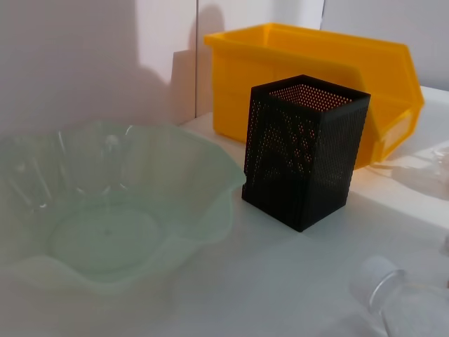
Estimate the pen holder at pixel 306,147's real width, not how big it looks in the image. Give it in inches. Approx. 3.8 in
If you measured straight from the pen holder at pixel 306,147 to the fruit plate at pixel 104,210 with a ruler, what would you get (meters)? Approx. 0.184 m
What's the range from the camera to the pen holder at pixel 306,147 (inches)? Approx. 13.1 in
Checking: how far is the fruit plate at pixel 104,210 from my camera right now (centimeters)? Approx. 38.1 cm
